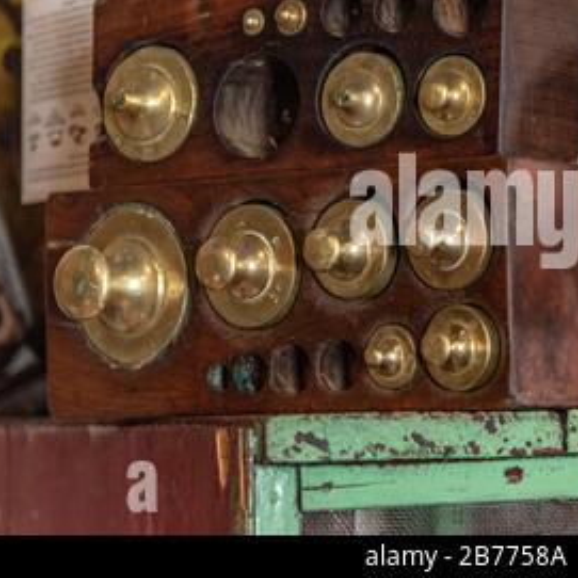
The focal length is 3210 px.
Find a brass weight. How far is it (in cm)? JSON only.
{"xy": [126, 286], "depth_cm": 117.7}
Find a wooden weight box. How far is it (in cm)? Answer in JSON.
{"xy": [329, 299], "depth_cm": 115.1}
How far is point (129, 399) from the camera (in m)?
1.192
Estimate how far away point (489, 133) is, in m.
1.130
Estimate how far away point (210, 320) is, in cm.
117.4
